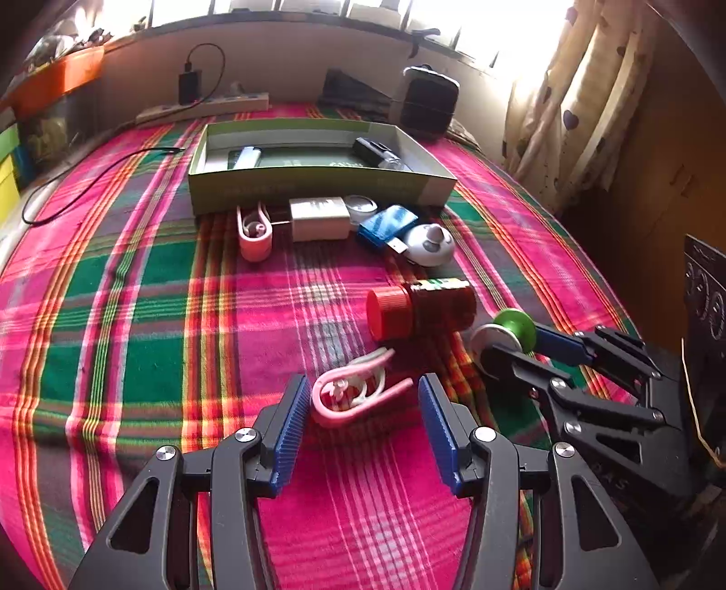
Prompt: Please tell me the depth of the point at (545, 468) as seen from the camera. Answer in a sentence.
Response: It's about 2.4 inches away.

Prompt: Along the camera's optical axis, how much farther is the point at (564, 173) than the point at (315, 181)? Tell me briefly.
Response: By about 16.9 inches.

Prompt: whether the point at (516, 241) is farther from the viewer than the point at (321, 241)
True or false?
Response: true

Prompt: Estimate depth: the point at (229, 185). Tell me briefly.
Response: Around 6.7 inches.

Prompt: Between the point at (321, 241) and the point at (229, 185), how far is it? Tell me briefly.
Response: Somewhere around 3.2 inches.

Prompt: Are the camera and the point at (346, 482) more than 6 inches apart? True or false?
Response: false

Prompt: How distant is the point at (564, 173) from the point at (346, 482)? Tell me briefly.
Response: Straight line: 37.9 inches.

